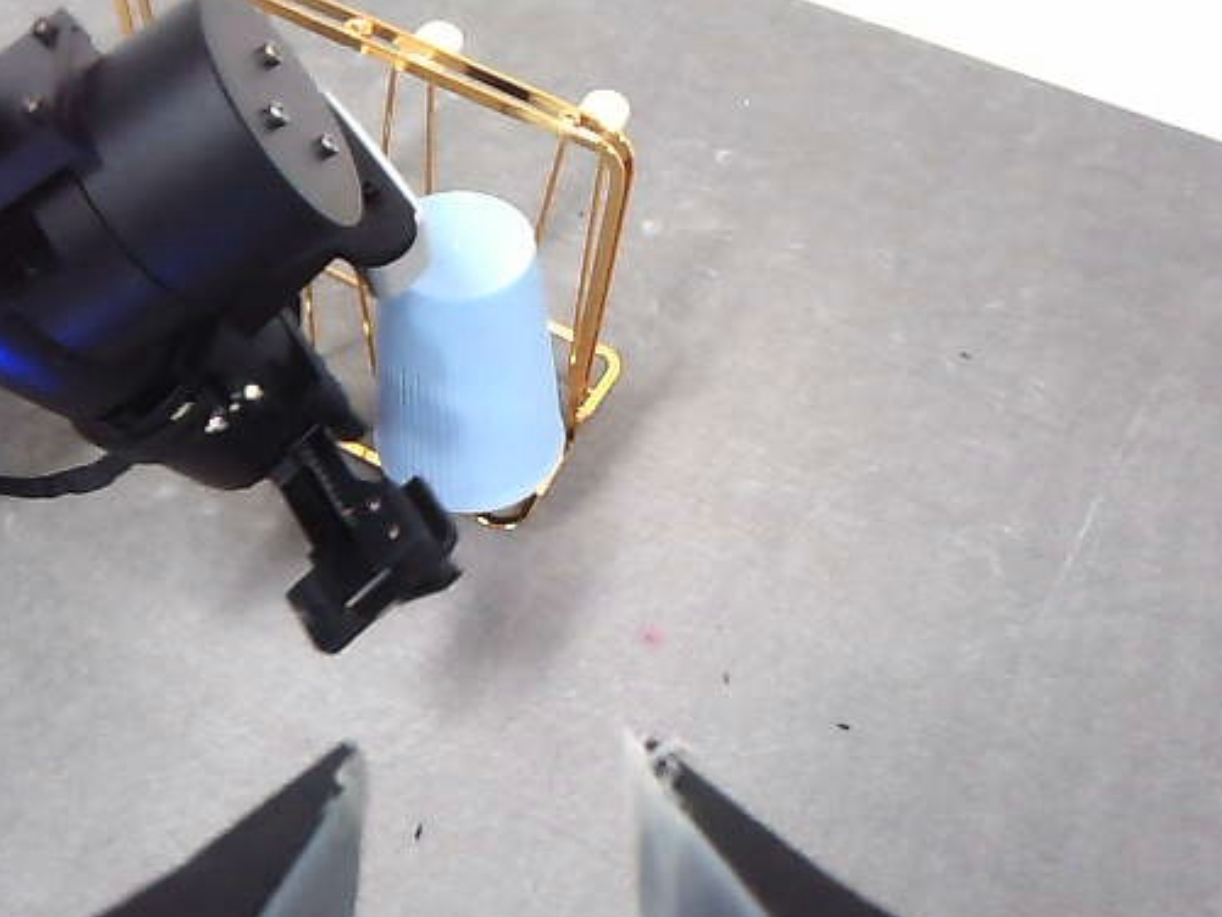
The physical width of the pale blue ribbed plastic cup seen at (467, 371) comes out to 6.4 cm.
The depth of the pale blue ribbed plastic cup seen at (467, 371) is 39.3 cm.
